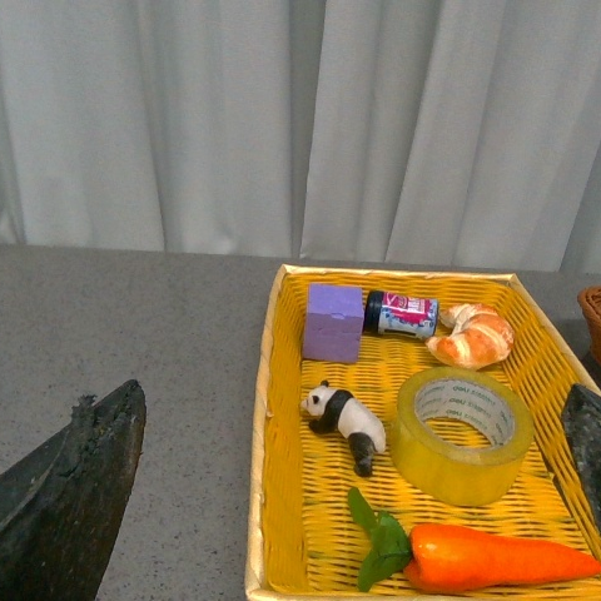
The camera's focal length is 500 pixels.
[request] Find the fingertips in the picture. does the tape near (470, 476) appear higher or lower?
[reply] Lower
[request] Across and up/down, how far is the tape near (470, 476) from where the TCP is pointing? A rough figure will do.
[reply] 115 millimetres right; 230 millimetres down
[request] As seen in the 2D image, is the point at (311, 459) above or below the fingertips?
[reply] Below
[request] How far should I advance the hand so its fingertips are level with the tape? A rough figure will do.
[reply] Roughly 181 millimetres
